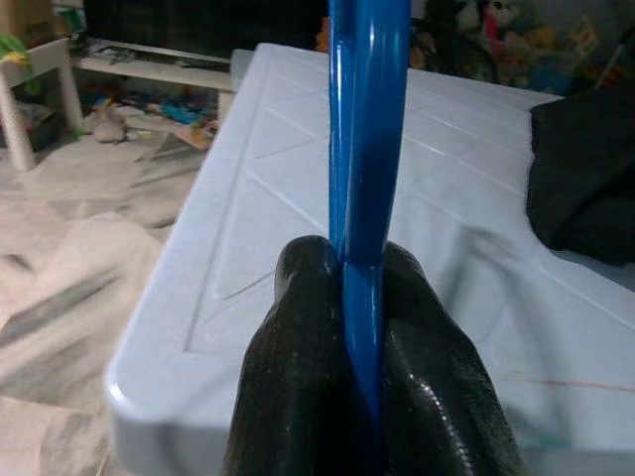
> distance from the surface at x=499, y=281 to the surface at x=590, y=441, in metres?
Close to 0.105 metres.
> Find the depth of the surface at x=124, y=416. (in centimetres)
I'd estimate 15.4 centimetres.
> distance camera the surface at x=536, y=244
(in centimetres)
Depth: 31.1 centimetres.
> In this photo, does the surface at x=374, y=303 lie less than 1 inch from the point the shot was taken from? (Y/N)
N
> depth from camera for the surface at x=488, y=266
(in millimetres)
Around 275 millimetres.
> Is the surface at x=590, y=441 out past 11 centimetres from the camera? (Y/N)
Y
